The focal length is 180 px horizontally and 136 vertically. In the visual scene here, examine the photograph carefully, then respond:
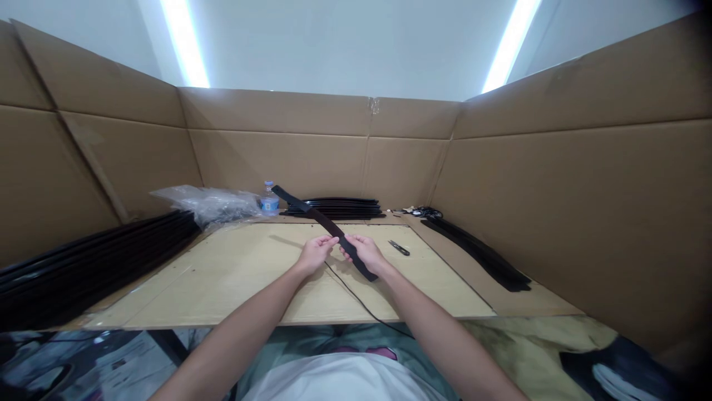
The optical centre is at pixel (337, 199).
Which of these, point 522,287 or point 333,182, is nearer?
point 522,287

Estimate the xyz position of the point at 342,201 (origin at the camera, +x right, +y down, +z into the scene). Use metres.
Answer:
(0.022, 0.010, 0.802)

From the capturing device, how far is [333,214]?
0.785 meters

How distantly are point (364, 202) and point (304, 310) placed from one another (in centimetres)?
57.7

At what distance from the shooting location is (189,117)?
676 mm

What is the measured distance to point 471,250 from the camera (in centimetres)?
53.8

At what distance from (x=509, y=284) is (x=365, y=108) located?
81.6cm

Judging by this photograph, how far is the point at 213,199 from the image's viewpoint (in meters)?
0.585

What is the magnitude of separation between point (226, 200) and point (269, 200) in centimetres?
18.3

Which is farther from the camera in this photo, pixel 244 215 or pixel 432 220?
pixel 432 220

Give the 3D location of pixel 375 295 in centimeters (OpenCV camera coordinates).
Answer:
(7.9, 26.6, 36.8)

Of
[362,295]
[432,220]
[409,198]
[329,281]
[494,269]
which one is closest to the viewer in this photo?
[362,295]

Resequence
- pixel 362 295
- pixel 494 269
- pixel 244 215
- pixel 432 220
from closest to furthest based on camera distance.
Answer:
pixel 362 295 < pixel 494 269 < pixel 244 215 < pixel 432 220

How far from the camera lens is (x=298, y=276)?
1.165ft

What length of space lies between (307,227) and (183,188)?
48.7cm

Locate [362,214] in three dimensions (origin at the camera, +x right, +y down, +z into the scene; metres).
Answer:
(0.112, 0.087, 0.790)

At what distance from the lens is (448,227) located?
2.297 feet

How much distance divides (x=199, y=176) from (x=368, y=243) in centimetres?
81.7

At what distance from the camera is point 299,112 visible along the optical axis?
0.667m

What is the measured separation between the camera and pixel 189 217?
1.934ft

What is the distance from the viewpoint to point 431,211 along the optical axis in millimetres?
845

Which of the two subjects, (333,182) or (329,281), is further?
(333,182)

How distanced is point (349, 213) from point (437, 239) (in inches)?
14.00
